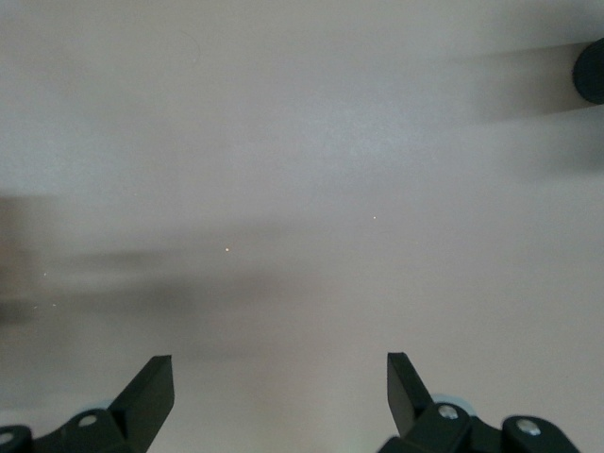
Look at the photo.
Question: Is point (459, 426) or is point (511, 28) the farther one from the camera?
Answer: point (511, 28)

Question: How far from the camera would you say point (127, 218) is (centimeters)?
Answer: 59.2

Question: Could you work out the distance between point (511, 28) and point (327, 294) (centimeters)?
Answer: 49.7

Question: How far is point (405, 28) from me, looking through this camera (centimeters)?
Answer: 54.6

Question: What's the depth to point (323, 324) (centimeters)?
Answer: 61.2

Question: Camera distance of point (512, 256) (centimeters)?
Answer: 59.1

